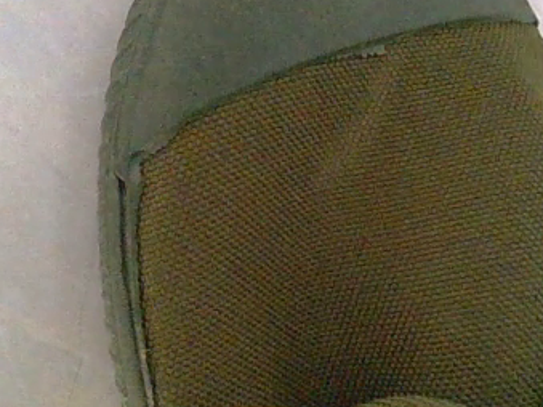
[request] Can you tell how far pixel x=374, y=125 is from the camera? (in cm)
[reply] roughly 10.1cm
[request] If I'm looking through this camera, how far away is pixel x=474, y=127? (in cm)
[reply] roughly 10.6cm
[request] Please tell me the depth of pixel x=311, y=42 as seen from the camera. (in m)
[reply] roughly 0.097m
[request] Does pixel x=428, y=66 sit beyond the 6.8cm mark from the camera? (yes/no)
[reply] yes
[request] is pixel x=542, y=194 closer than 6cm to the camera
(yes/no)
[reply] no
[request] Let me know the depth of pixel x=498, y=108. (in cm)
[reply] roughly 10.8cm
